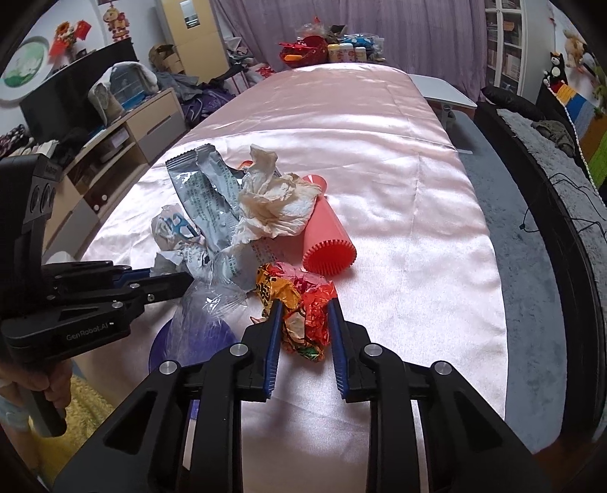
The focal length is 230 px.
distance camera to point (464, 248) (metres) ... 0.16
depth gap point (173, 72) vs point (221, 439) (metres) ... 1.25
est. distance point (464, 248) to point (221, 439) (metres) ... 0.20
camera distance point (270, 75) minus point (240, 377) (metres) ... 1.73
real distance point (176, 102) to point (270, 75) (metres) ... 1.01
distance camera to point (149, 104) (metres) ... 1.08
point (149, 104) → point (173, 72) length (metres) ... 0.55
